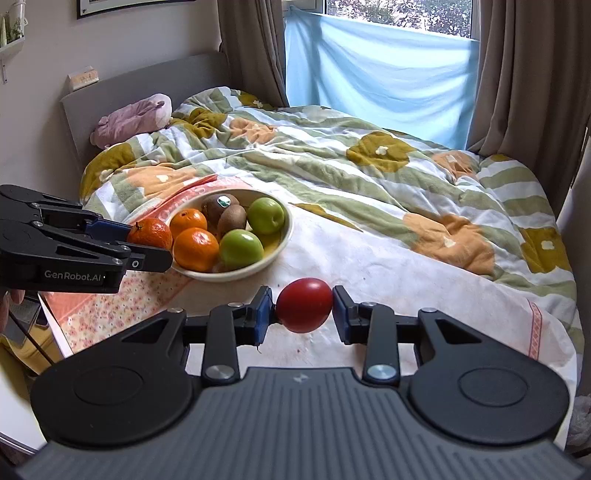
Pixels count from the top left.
If the red tomato seen at 304,304 and the pink plush toy traded places in a tray, with the red tomato seen at 304,304 moving to where the pink plush toy is, which way in the image would the red tomato seen at 304,304 move, right or left? Answer: left
For the sentence 'the red tomato seen at 304,304 is ___ than the pink plush toy', which word would give a correct statement, bigger or smaller? Answer: smaller
If you moved each item into the custom-cut foam slot meant for the other, which would drop in easily, the pink plush toy or the red tomato seen at 304,304? Answer: the red tomato
A laser rangefinder at the camera fires one pulse that strikes both the red tomato seen at 304,304 and the pink plush toy. Does the reflection off the red tomato seen at 304,304 come back later? Answer: no
If a zoomed-in crop is centered on the pink plush toy and I want it on the red tomato seen at 304,304 instead, which way do I slide the crop, left or right? Answer: right
If the robot must leave behind whichever item appears nearer the top of the photo, which of the pink plush toy or the red tomato seen at 304,304 does it take? Answer: the red tomato
